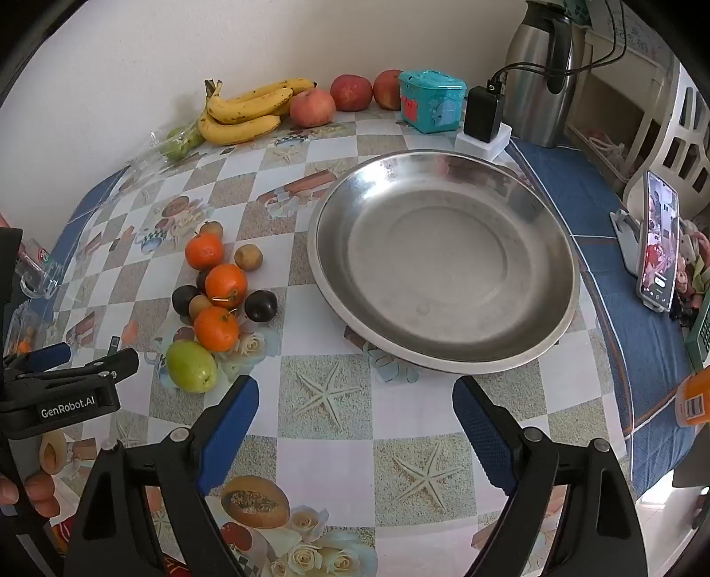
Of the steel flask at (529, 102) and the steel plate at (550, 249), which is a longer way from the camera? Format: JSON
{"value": "steel flask"}

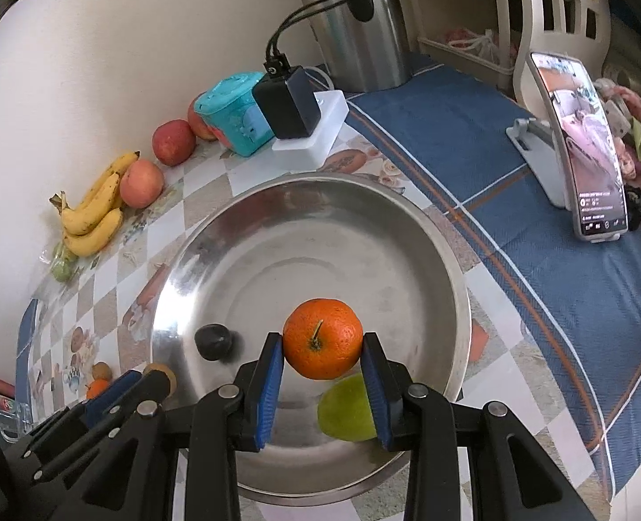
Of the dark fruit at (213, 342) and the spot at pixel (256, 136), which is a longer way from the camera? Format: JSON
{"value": "spot at pixel (256, 136)"}

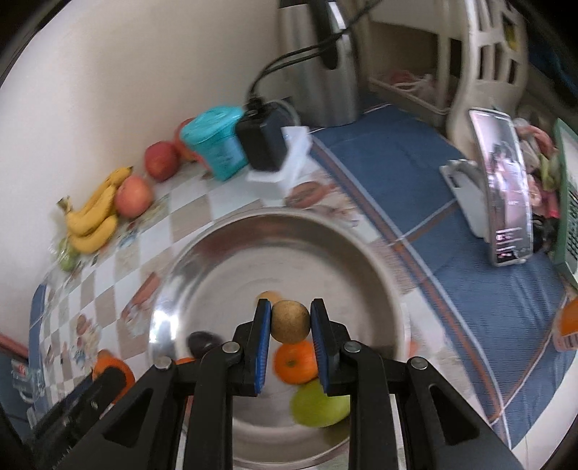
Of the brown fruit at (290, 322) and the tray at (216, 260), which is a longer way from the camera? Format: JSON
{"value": "tray"}

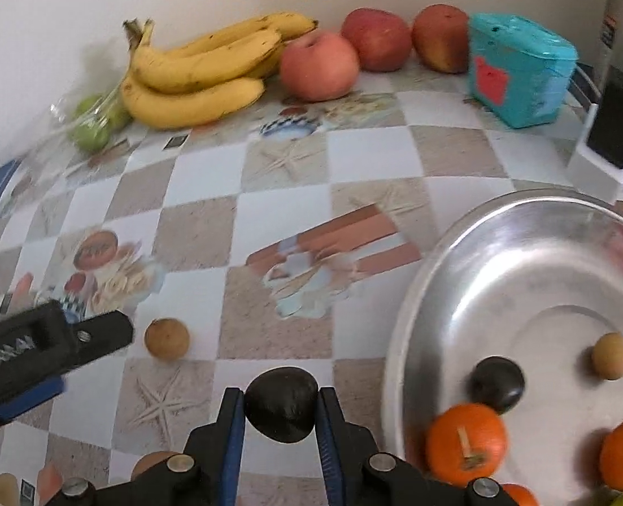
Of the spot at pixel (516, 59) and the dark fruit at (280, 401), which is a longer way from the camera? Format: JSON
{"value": "spot at pixel (516, 59)"}

